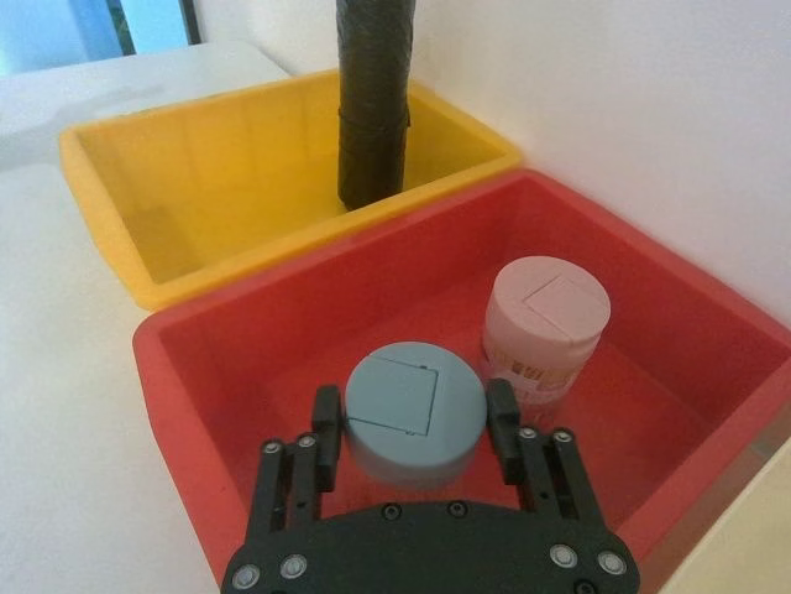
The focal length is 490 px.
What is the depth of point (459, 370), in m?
0.17
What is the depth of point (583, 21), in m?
0.24
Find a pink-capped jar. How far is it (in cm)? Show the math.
Position in the image: (545, 322)
Edge pixels: (488, 304), (591, 356)
Size in the image = √((591 − 488)² + (356 − 304)²) = 115 px
Real size ≈ 4.8 cm
Distance from the camera = focal length × real size ÷ size in the image = 490 × 4.8 ÷ 115 = 20.5 cm
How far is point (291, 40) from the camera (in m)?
0.50
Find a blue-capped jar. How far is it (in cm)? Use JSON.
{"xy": [415, 412], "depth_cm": 16.6}
